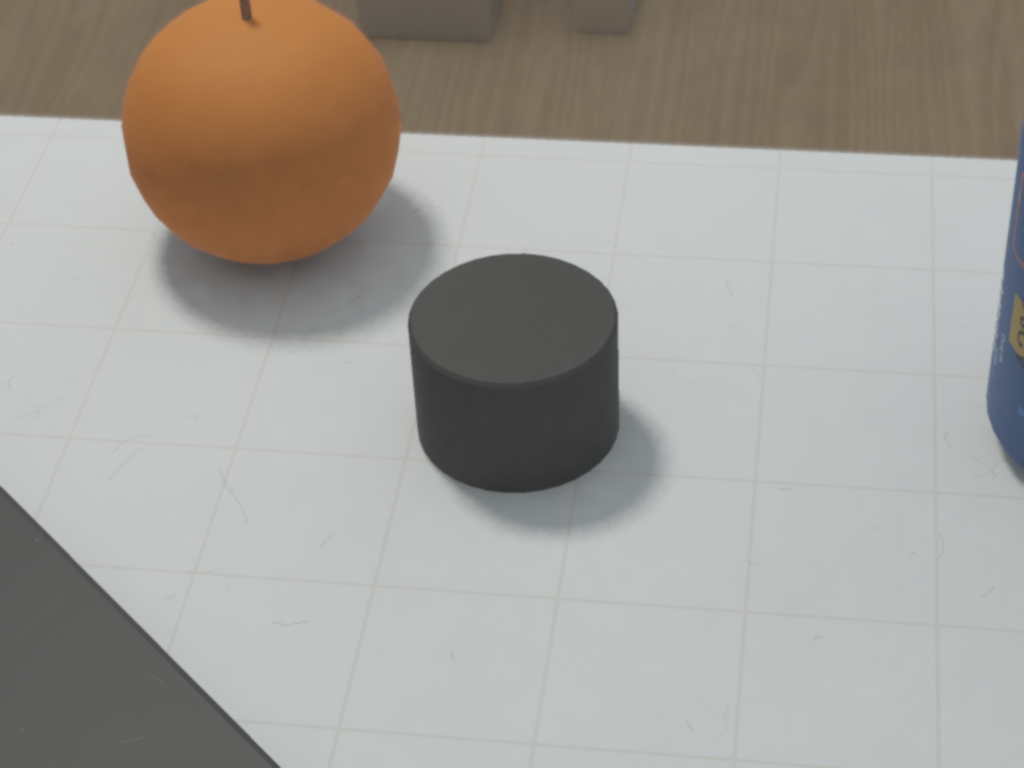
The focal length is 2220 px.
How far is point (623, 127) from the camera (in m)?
1.936
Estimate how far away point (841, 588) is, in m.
0.455
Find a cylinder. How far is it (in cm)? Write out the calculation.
Pixel: (515, 372)
Edge pixels: (512, 253), (515, 492)
Span in pixels = √((515 - 512)² + (492 - 253)²) = 239 px
Actual span ≈ 5.4 cm
Depth = focal length × actual span / span in pixels = 2220 × 5.4 / 239 = 50.2 cm
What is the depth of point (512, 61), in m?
2.022
